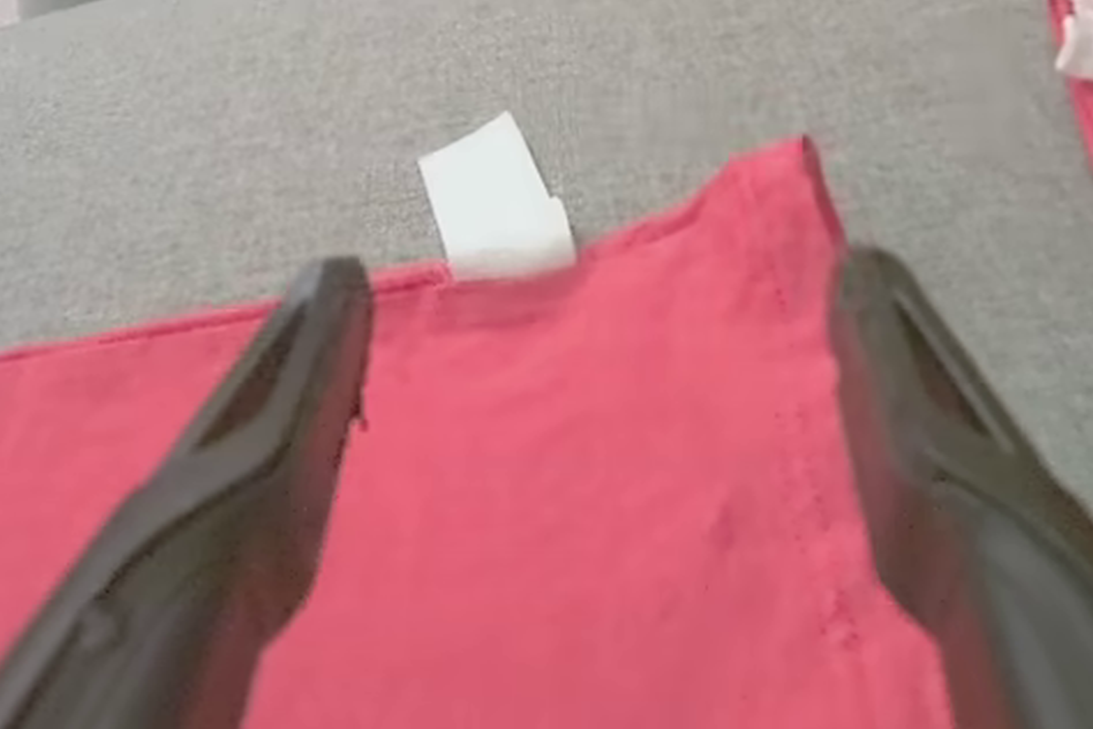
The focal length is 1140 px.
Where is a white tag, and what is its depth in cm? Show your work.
Location: (494, 199)
Edges: (435, 221), (544, 184)
Size in the image = √((544 - 435)² + (221 - 184)²) = 115 px
Actual size ≈ 2.6 cm
Depth = focal length · actual size / size in the image = 1140 · 2.6 / 115 = 25.8 cm
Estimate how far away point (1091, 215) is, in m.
0.22
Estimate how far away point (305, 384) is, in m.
0.09
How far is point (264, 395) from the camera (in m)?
0.09
